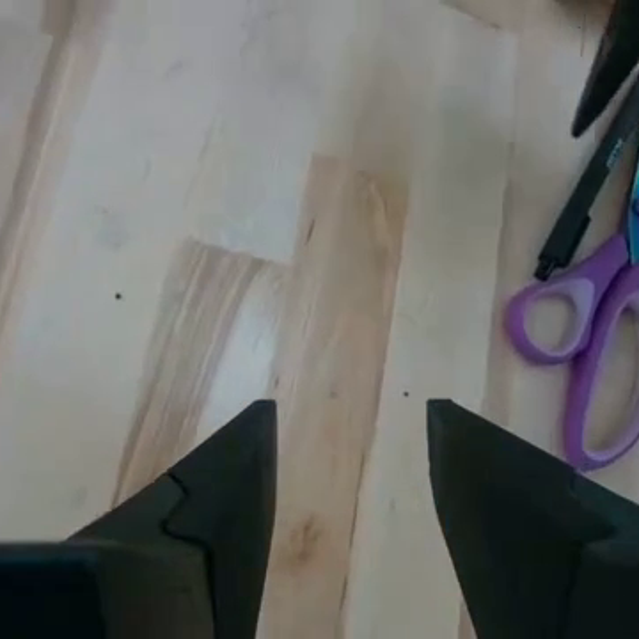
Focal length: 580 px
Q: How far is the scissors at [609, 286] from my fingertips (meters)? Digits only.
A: 0.191
